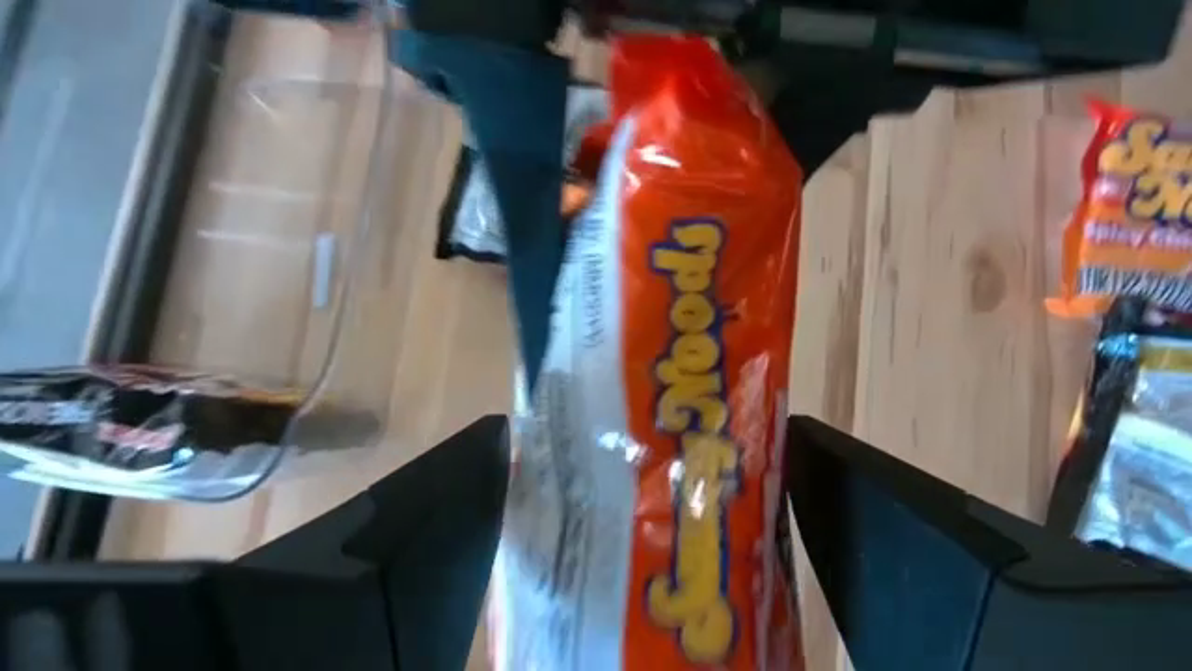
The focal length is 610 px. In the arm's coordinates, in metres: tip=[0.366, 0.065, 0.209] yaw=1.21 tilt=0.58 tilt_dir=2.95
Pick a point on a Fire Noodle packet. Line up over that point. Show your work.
Fire Noodle packet: at (1127, 235)
Where the gripper would land: (655, 445)
Offset right in the picture ≈ 0.227 m
Offset up in the picture ≈ 0.107 m
Picture right, in the arm's axes = (cos(yaw), sin(yaw)) = (cos(1.21), sin(1.21)) = (0.353, 0.936)
Picture up, in the arm's axes = (-sin(yaw), cos(yaw)) = (-0.936, 0.353)
Move = offset right × picture right + offset up × picture up = 0.227 × (0.353, 0.936) + 0.107 × (-0.936, 0.353) = (-0.020, 0.250) m
Goal = tip + move = (0.366, 0.065) + (-0.020, 0.250) = (0.346, 0.315) m
Distance to move = √((-0.020)² + 0.250²) = 0.251 m
Lined up before the move (within 0.02 m)? 0.251 ≥ 0.02, so no
